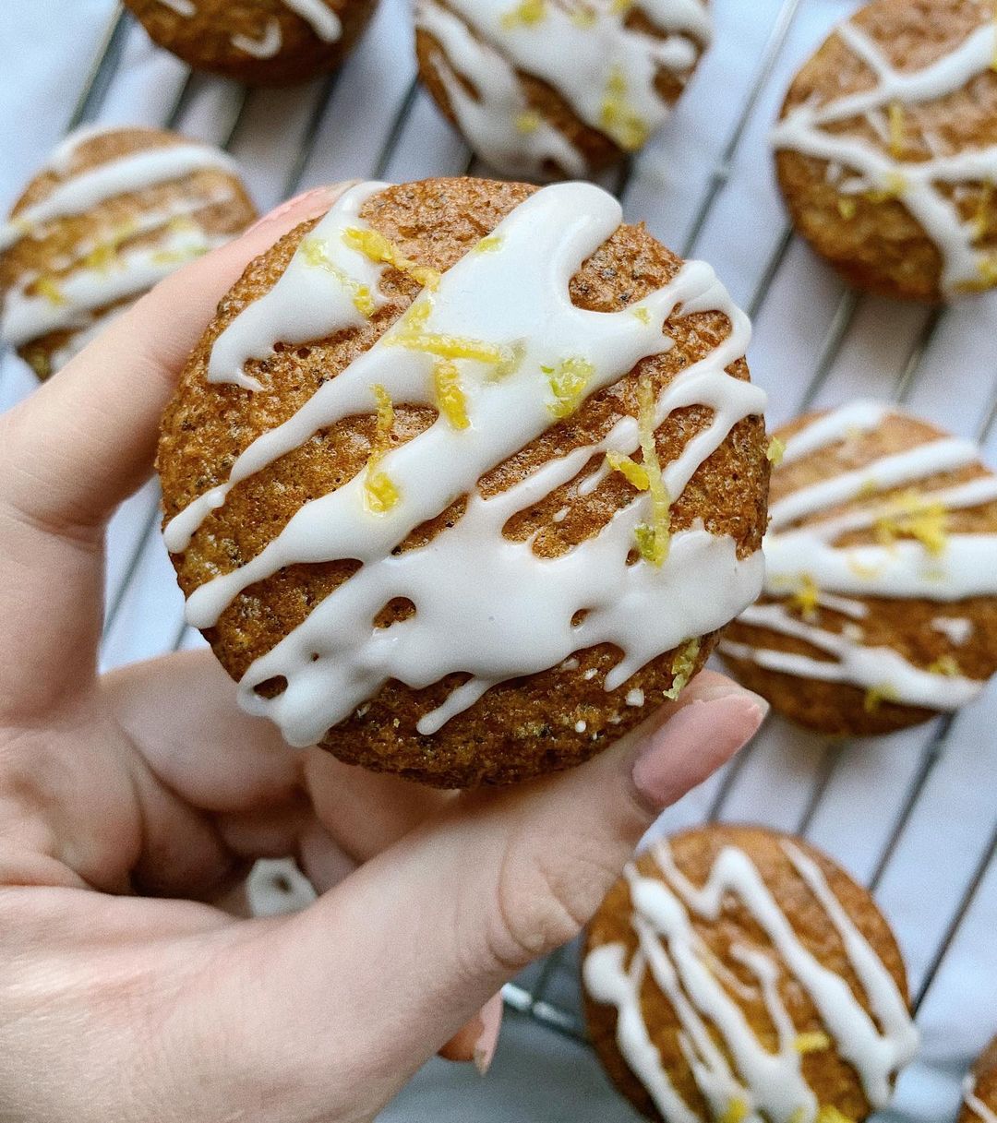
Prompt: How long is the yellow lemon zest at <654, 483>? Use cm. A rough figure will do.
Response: Approximately 2 centimetres.

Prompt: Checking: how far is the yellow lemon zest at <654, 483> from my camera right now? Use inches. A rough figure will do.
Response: Roughly 7 inches.

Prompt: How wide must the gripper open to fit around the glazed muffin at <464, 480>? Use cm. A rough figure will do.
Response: 7 centimetres

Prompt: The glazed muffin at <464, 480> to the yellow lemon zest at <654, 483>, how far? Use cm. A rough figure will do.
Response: approx 2 centimetres

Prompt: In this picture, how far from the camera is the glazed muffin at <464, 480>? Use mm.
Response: Roughly 179 millimetres.

